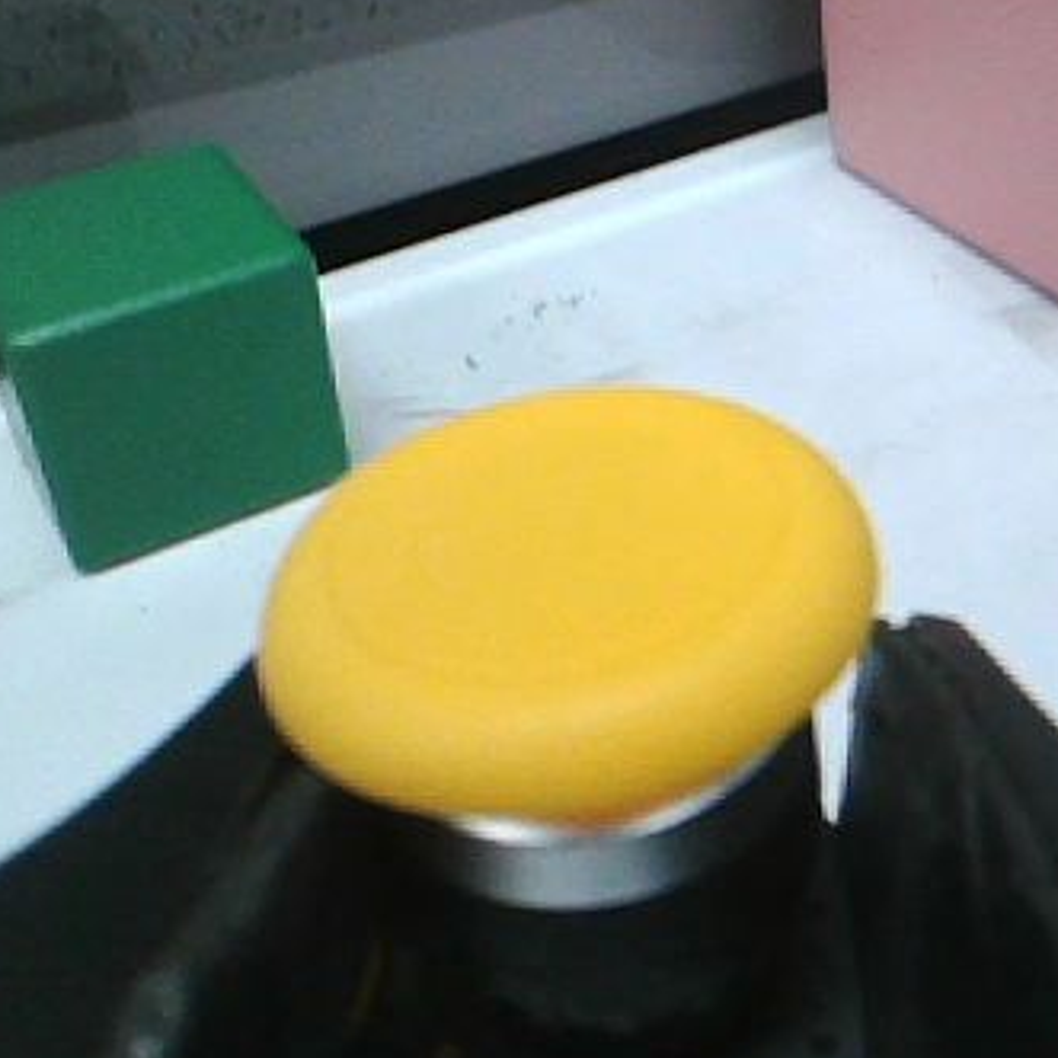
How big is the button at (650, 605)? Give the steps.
True size ≈ 3.6 cm
Edges: (270, 605), (871, 605)
Apparent size = 871 − 270 = 601 px
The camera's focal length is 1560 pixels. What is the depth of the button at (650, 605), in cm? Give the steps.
Depth = focal length × true size ÷ apparent size = 1560 × 3.6 ÷ 601 = 9.3 cm
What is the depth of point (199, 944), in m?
0.07
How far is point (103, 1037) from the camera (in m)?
0.06
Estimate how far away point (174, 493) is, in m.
0.26
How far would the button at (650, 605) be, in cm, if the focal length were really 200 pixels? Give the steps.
Depth = focal length × true size ÷ apparent size = 200 × 3.6 ÷ 601 = 1.2 cm
